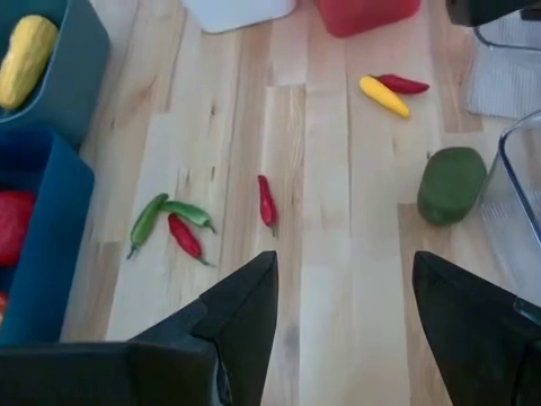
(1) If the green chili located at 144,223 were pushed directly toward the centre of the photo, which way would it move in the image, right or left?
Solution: right
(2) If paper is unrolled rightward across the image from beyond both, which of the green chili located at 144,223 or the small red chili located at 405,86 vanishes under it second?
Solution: the small red chili
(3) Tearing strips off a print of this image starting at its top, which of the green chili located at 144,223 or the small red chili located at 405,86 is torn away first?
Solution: the small red chili
